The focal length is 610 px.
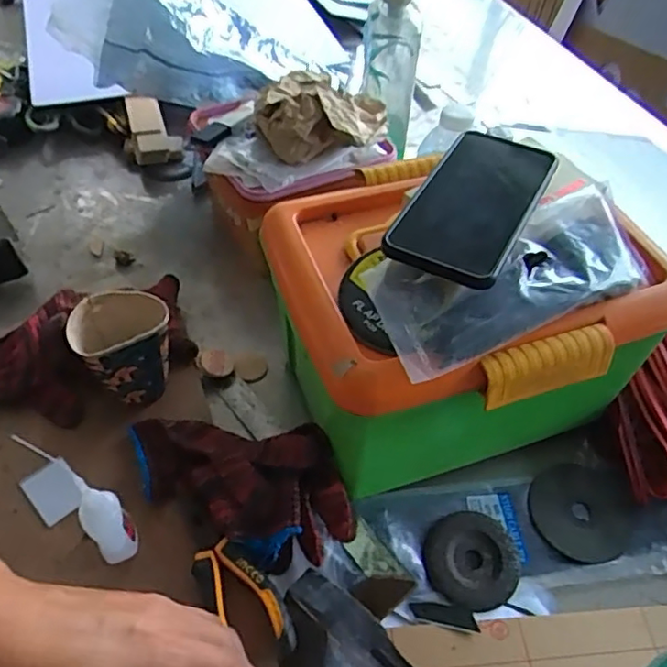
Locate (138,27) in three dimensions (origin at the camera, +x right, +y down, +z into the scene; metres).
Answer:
(-0.216, -0.341, 0.675)

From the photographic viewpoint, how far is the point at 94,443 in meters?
0.540

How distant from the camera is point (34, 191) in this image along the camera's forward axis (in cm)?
78.9

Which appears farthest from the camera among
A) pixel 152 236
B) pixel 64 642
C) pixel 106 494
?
pixel 152 236

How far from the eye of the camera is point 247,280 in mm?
713

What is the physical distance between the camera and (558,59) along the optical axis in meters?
1.088

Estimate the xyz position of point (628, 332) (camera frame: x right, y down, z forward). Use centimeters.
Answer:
(21.5, -0.1, 44.2)

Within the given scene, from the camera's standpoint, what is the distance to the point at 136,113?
34.01 inches

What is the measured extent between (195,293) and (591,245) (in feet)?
1.402

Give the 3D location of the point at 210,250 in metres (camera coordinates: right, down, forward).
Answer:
(-0.149, -0.100, 0.734)

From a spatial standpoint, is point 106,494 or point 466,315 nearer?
point 466,315

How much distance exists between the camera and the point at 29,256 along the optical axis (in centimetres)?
69.8

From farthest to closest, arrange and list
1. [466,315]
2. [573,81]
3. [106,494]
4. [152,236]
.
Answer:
[573,81] > [152,236] > [106,494] > [466,315]

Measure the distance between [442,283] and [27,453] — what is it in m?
0.384

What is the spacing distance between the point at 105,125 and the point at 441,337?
0.652 m

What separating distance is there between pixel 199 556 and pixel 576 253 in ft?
1.191

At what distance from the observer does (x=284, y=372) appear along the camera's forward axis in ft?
2.035

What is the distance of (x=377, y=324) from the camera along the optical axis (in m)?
0.419

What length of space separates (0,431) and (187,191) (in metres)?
0.400

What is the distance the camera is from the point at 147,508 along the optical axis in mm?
500

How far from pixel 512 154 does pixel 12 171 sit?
663 millimetres

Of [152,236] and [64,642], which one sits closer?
[64,642]

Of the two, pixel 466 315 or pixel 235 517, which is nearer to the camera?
pixel 466 315
